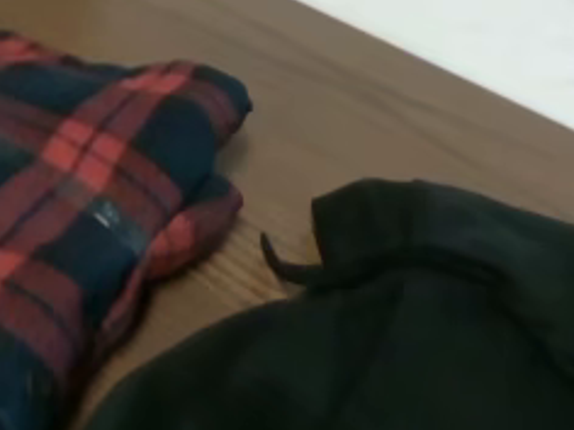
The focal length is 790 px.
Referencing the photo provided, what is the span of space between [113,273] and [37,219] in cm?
3.3

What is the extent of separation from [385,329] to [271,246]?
4.27 inches

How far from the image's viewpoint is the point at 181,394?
0.884ft

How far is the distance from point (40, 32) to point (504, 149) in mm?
319

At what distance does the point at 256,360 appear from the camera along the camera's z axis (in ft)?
0.93

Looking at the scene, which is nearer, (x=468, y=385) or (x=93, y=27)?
(x=468, y=385)

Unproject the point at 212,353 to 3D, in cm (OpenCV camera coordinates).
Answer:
(-2.6, 4.9, 28.7)

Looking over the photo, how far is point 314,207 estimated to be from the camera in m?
0.41

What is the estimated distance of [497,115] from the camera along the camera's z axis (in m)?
0.58

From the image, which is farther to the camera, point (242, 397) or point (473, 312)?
point (473, 312)

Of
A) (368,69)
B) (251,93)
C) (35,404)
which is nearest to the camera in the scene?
(35,404)

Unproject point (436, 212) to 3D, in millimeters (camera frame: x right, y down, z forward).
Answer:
(73, -1, 381)

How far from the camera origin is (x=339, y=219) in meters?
0.39

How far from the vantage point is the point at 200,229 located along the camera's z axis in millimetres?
342

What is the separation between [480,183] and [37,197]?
0.962ft

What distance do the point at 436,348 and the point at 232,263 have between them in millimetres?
123

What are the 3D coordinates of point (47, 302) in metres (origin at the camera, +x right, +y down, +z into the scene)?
(-0.076, 0.028, 0.259)

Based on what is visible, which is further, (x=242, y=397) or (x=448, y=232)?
(x=448, y=232)

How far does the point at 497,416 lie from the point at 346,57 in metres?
0.38

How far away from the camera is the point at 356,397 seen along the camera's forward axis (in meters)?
0.26

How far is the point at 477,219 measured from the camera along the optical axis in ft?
1.26

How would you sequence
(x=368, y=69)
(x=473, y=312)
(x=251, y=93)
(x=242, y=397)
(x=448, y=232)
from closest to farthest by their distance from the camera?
(x=242, y=397)
(x=473, y=312)
(x=448, y=232)
(x=251, y=93)
(x=368, y=69)

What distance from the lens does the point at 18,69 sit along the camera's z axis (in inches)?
14.66
